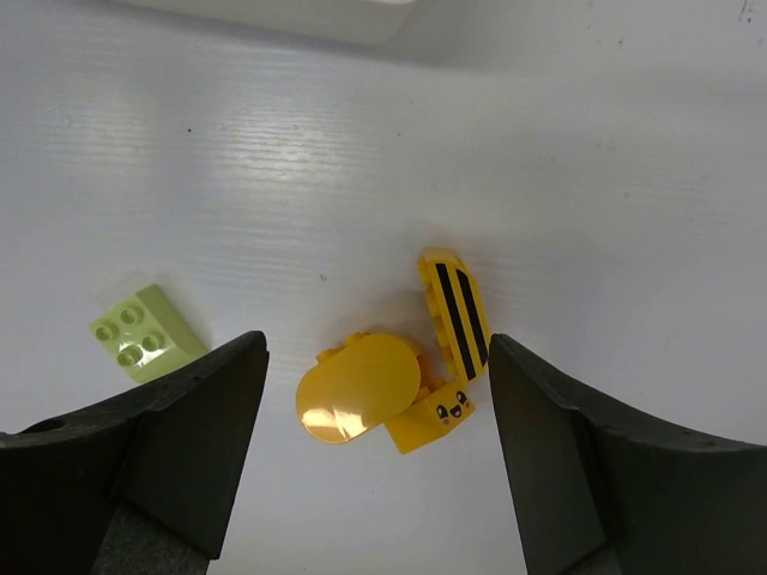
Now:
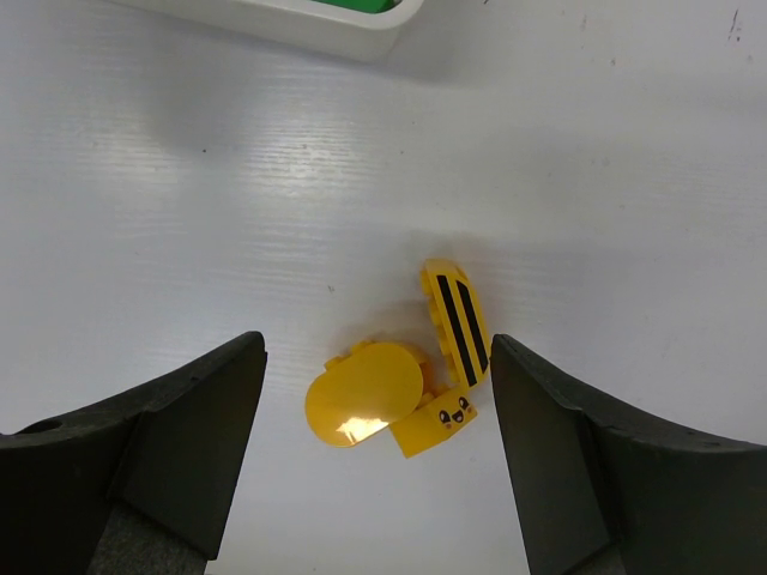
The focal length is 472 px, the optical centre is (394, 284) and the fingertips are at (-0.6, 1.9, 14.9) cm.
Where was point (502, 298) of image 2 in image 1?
[501, 290]
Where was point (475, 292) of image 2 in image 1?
[475, 281]
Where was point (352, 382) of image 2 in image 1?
[346, 376]
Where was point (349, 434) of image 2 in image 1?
[342, 429]
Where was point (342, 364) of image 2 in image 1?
[335, 357]
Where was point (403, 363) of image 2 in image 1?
[399, 356]
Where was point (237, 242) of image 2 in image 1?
[223, 228]
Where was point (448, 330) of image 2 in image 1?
[447, 320]
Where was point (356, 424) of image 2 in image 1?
[350, 419]
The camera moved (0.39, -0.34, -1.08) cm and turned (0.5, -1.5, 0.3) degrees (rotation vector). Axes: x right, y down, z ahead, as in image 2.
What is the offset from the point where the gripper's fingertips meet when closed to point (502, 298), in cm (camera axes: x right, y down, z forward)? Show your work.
In image 1: (501, 290)
Lens distortion: small
Corrected for the turn = (501, 290) rotated by (-0.5, 1.5, -0.3) degrees = (514, 294)
Disparity in x = 514 - 502 = 12 px
Pixels from centre = 514 - 394 = 120 px
Depth = (focal length · move right - pixels from centre · move ahead) / disparity = (472 · 0.39 - 120 · (-1.08)) / 12 = (184.08 - (-129.6)) / 12 = 313.68 / 12 = 26.1 cm
Right of the camera = (x - centre x) · depth / focal length = (502 - 394) · 26.1 / 472 = 6.0 cm
Down from the camera = (y - centre y) · depth / focal length = (298 - 284) · 26.1 / 472 = 0.8 cm
From the fingertips = (right, down, depth) - fingertips = (6.0, 0.8, 26.1) - (-0.6, 1.9, 14.9) = (6.6, -1.1, 11.2) cm
If I closed now, would that point be between the fingertips? no
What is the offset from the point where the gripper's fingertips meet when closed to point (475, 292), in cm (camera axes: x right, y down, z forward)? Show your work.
In image 1: (475, 281)
Lens distortion: small
Corrected for the turn = (475, 281) rotated by (-0.5, 1.5, -0.3) degrees = (488, 285)
Disparity in x = 488 - 475 = 13 px
Pixels from centre = 488 - 394 = 94 px
Depth = (focal length · move right - pixels from centre · move ahead) / disparity = (472 · 0.39 - 94 · (-1.08)) / 13 = (184.08 - (-101.52)) / 13 = 285.6 / 13 = 22.0 cm
Right of the camera = (x - centre x) · depth / focal length = (475 - 394) · 22.0 / 472 = 3.8 cm
Down from the camera = (y - centre y) · depth / focal length = (292 - 284) · 22.0 / 472 = 0.4 cm
From the fingertips = (right, down, depth) - fingertips = (3.8, 0.4, 22.0) - (-0.6, 1.9, 14.9) = (4.4, -1.5, 7.1) cm
If I closed now, would that point be between the fingertips? no
